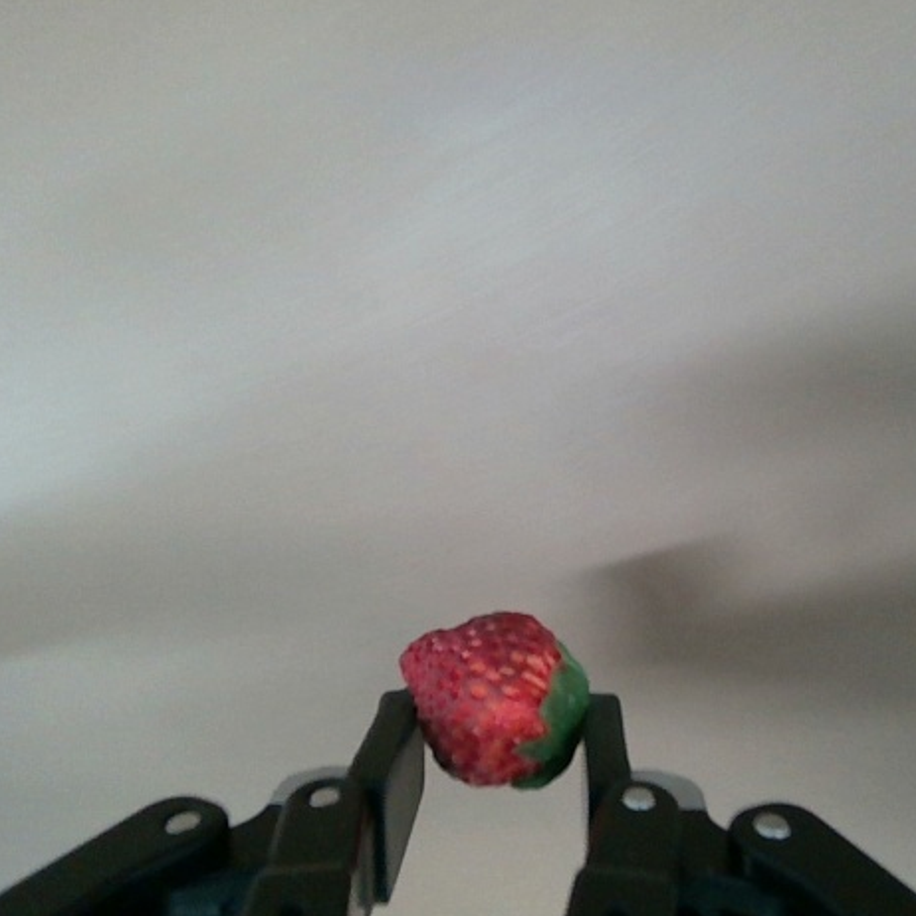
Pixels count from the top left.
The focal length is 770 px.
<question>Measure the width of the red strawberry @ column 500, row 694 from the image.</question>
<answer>roughly 3 cm</answer>
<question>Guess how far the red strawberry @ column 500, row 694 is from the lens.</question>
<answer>roughly 14 cm</answer>
